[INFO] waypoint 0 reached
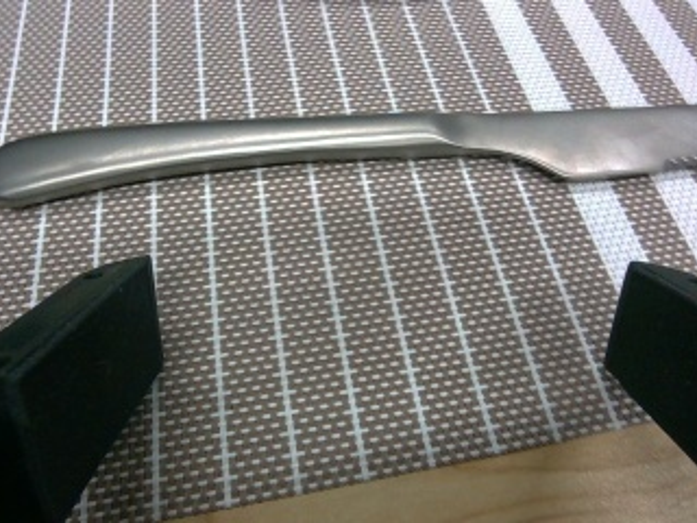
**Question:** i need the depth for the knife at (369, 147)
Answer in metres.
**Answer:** 0.116 m

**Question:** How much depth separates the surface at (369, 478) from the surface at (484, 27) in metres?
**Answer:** 0.056 m

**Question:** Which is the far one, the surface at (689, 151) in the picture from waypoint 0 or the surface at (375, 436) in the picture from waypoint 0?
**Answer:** The surface at (689, 151) in the picture from waypoint 0

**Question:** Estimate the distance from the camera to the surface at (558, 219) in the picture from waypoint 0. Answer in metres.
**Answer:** 0.114 m

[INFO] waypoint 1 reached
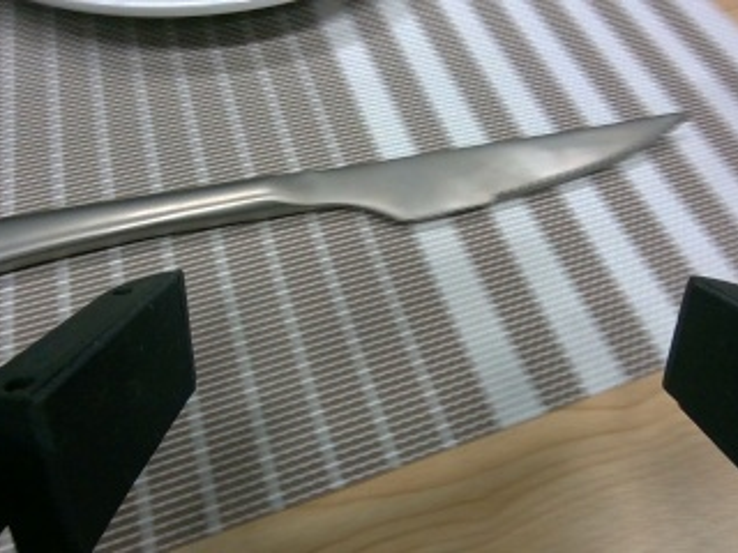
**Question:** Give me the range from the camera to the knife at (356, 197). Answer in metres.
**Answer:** 0.135 m

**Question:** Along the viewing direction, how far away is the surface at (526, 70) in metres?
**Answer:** 0.168 m

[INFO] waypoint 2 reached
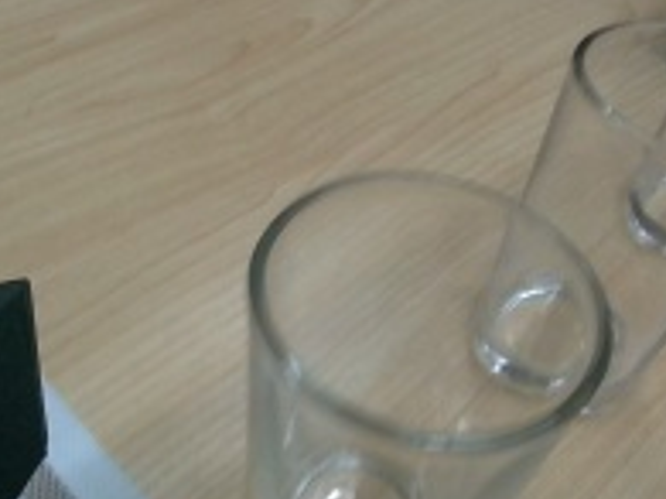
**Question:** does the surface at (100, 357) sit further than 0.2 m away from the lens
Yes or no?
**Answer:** Yes

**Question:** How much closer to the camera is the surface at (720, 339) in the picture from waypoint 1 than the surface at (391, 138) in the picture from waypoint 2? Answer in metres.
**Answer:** 0.270 m

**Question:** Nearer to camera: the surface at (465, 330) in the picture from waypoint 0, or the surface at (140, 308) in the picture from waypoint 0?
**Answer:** The surface at (140, 308) in the picture from waypoint 0

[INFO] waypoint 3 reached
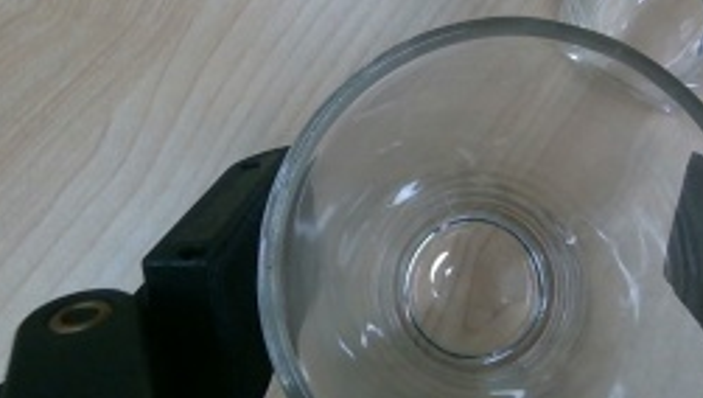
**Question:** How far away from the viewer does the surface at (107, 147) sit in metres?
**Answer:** 0.204 m

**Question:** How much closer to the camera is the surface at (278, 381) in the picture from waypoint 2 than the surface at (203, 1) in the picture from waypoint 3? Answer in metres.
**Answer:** 0.085 m

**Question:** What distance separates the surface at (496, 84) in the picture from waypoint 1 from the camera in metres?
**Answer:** 0.165 m

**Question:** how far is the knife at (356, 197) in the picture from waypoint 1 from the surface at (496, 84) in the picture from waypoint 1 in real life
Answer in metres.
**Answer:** 0.069 m

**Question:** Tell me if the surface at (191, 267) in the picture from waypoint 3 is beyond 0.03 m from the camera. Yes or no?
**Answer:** Yes

